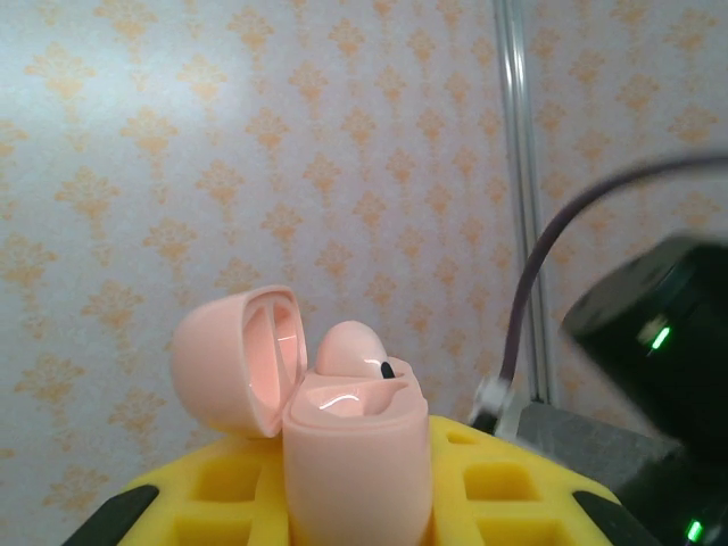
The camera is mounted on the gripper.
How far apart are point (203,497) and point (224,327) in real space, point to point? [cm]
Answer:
2.6cm
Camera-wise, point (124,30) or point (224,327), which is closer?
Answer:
point (224,327)
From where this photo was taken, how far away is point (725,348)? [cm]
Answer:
15.6cm
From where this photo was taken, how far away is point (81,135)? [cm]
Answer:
46.5cm
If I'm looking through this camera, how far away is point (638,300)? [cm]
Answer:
16.2cm
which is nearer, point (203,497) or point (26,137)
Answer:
point (203,497)
